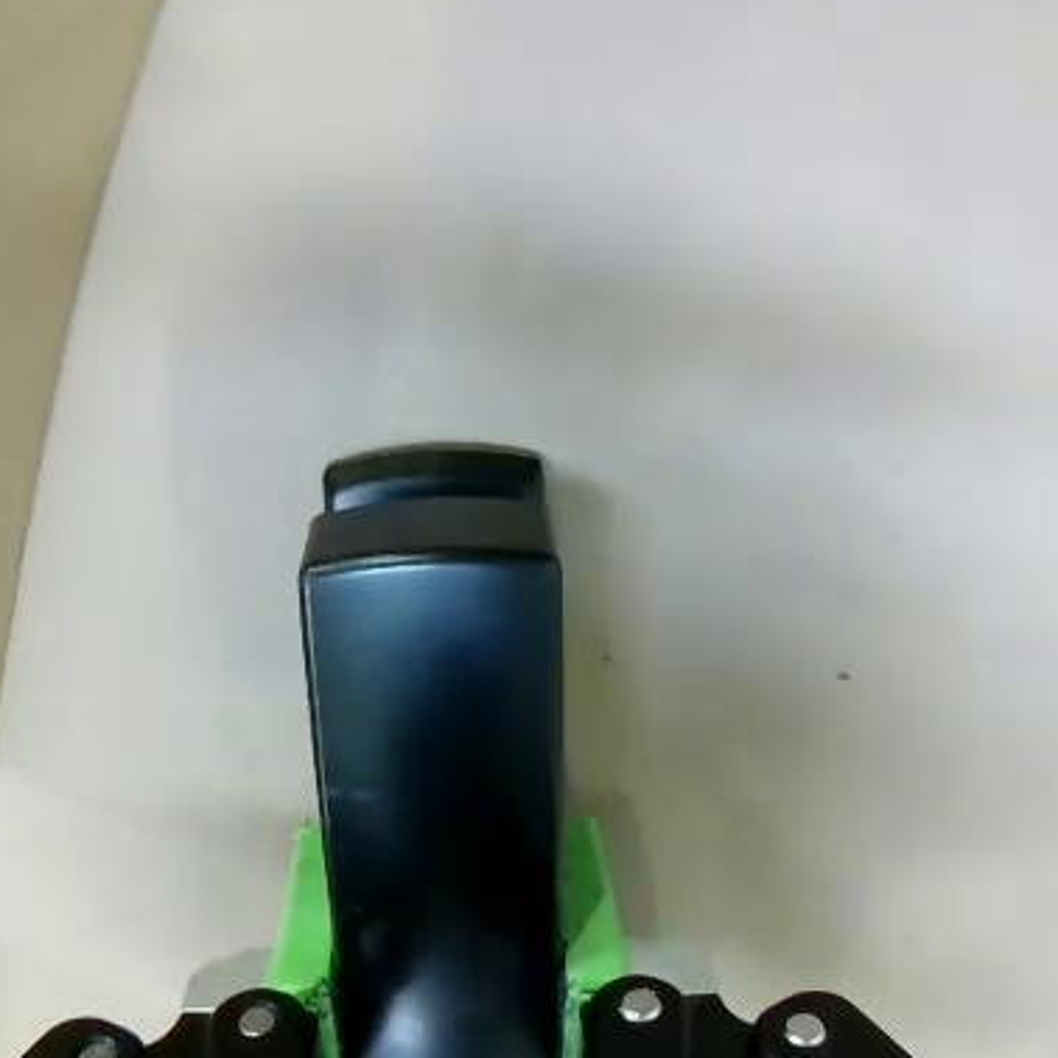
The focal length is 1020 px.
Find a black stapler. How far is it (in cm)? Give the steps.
Location: (435, 759)
Opposite edges: (322, 837), (557, 835)
Apparent size = sqrt((557 - 322)^2 + (837 - 835)^2) = 235 px
True size: about 2.6 cm
Depth = focal length * true size / apparent size = 1020 * 2.6 / 235 = 11.3 cm
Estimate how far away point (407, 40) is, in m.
0.144
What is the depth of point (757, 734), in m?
0.155
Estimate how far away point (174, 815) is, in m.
0.179
